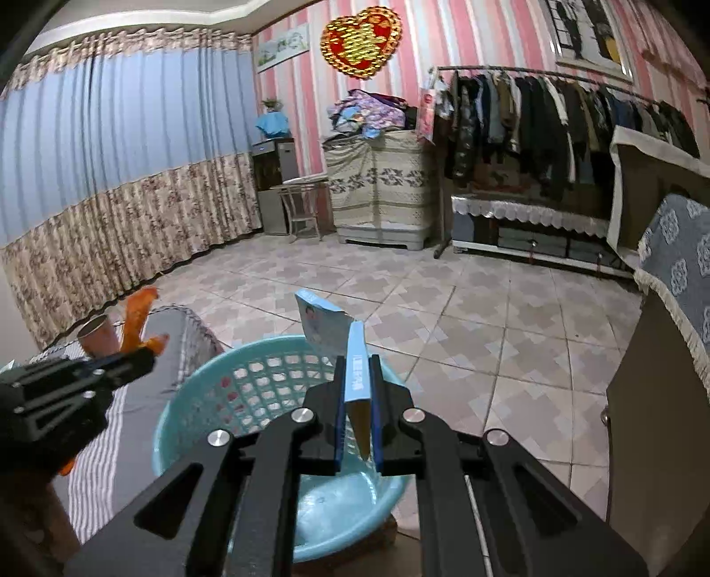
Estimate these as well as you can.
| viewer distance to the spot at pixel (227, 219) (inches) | 102 |
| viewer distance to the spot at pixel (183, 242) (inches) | 89 |
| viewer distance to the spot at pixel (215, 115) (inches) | 83 |
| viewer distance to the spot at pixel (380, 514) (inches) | 5 |
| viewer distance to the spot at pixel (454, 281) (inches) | 58 |
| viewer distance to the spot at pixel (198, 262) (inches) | 91 |
